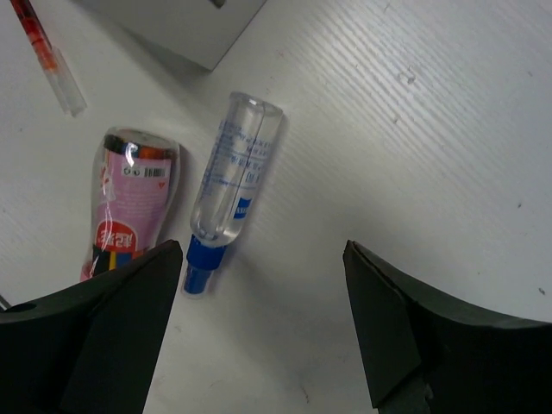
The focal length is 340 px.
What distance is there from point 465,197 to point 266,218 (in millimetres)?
118

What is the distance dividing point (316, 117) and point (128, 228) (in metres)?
0.130

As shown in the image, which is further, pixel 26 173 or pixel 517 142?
pixel 26 173

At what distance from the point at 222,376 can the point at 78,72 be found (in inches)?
9.48

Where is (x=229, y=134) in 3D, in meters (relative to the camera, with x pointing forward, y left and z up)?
(0.189, 0.026, 0.043)

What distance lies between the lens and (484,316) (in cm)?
7.2

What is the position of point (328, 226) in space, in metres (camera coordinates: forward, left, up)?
(0.212, -0.032, -0.009)

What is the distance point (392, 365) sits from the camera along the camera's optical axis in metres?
0.090

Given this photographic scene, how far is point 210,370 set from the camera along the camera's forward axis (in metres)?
0.253

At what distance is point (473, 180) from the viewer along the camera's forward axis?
0.618 ft

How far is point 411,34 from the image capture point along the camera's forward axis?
18.1 centimetres

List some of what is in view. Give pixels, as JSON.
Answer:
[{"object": "clear tube", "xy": [231, 168]}]

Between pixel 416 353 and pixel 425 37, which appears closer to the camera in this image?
pixel 416 353

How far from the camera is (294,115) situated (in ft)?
0.667

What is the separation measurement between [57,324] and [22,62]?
25.6cm

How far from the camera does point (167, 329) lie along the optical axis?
0.254 metres

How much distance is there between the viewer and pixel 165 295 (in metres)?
0.130
